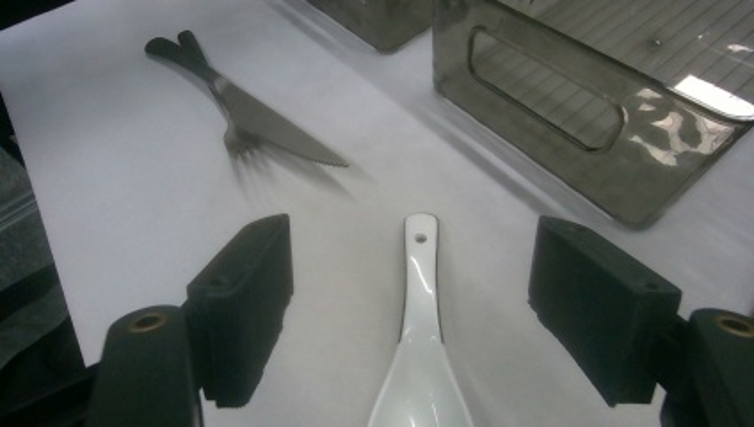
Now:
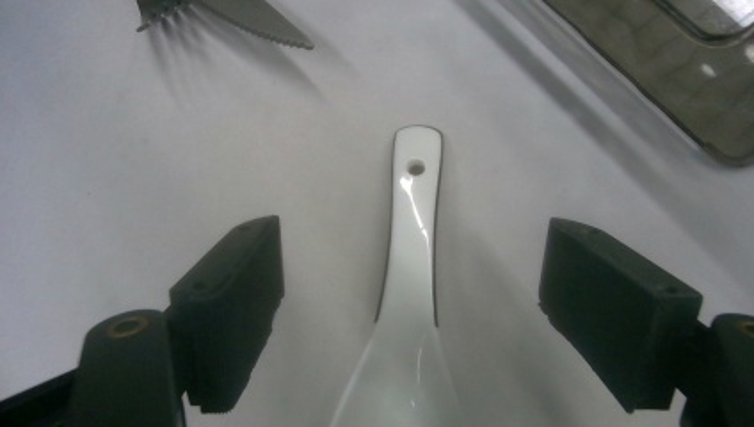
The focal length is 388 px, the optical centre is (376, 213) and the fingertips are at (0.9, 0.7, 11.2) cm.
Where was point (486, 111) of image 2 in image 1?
[466, 202]
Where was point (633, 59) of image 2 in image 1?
[559, 166]
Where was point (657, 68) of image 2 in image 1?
[575, 171]
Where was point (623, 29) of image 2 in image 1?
[548, 148]
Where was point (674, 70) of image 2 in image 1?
[586, 171]
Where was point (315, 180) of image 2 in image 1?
[349, 252]
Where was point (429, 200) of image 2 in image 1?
[431, 258]
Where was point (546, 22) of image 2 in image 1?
[500, 145]
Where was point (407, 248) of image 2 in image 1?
[418, 289]
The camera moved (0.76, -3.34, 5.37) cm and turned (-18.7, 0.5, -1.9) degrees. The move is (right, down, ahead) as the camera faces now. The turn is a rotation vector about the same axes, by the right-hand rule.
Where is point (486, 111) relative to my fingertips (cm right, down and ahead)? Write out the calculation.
In image 1: (466, 202)
Lens distortion: small
Corrected for the turn = (466, 202) rotated by (18.7, -0.5, 1.9) degrees = (471, 73)
Shift in y = 73 - 111 = -38 px
Pixels from centre = 73 - 213 = -140 px
Depth = (focal length * move down - pixels from centre * move ahead) / shift = (388 * (-3.34) - (-140) * 5.37) / (-38) = (-1295.92 - (-751.8)) / (-38) = -544.12 / (-38) = 14.3 cm
Right of the camera = (x - centre x) * depth / focal length = (486 - 376) * 14.3 / 388 = 4.1 cm
Down from the camera = (y - centre y) * depth / focal length = (111 - 213) * 14.3 / 388 = -3.8 cm
Offset = (right, down, depth) - fingertips = (4.1, -3.8, 14.3) - (0.9, 0.7, 11.2) = (3.2, -4.5, 3.1) cm
Would closing now pinch that exact spot? no
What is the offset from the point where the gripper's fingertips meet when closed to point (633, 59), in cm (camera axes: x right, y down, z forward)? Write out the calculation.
In image 1: (559, 166)
Lens distortion: small
Corrected for the turn = (559, 166) rotated by (18.7, -0.5, 1.9) degrees = (576, 35)
Shift in x = 576 - 633 = -57 px
Pixels from centre = 576 - 376 = 200 px
Depth = (focal length * move right - pixels from centre * move ahead) / shift = (388 * 0.76 - 200 * 5.37) / (-57) = (294.88 - 1074) / (-57) = -779.12 / (-57) = 13.7 cm
Right of the camera = (x - centre x) * depth / focal length = (633 - 376) * 13.7 / 388 = 9.1 cm
Down from the camera = (y - centre y) * depth / focal length = (59 - 213) * 13.7 / 388 = -5.4 cm
Offset = (right, down, depth) - fingertips = (9.1, -5.4, 13.7) - (0.9, 0.7, 11.2) = (8.2, -6.1, 2.5) cm
Would closing now pinch that exact spot? no
